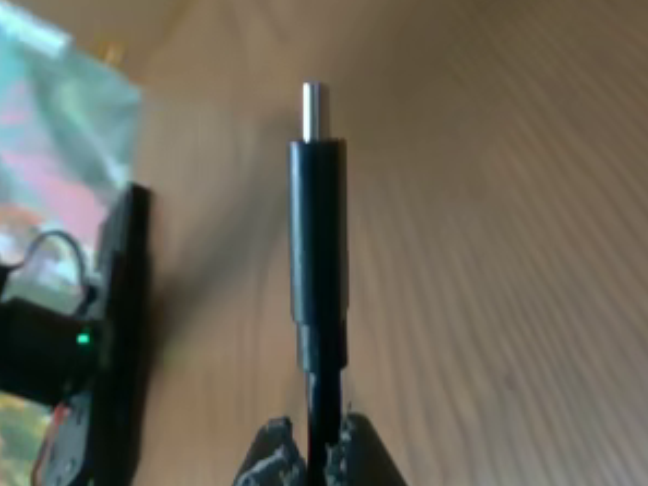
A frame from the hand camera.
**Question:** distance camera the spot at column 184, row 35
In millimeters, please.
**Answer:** 817 mm

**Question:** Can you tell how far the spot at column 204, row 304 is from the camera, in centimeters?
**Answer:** 42.0 cm

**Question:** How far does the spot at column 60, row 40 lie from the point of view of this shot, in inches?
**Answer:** 36.2 in

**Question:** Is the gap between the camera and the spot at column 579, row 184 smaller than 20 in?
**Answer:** Yes

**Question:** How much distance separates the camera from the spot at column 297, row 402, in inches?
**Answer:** 11.4 in

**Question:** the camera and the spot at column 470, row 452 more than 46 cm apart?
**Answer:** No

